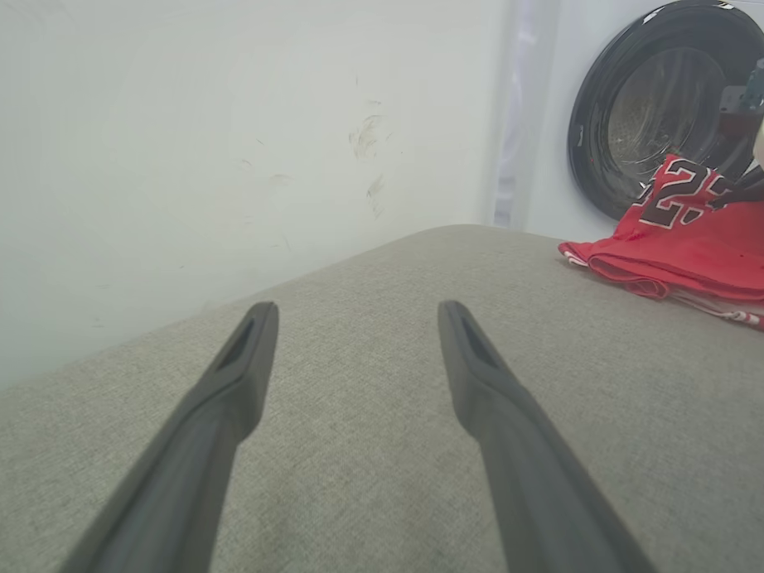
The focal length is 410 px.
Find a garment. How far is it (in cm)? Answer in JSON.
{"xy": [708, 247], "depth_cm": 35.4}
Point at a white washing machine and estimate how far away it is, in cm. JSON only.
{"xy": [645, 56], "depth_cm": 82.1}
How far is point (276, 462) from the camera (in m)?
0.192
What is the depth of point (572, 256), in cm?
41.1
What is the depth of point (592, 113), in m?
0.861
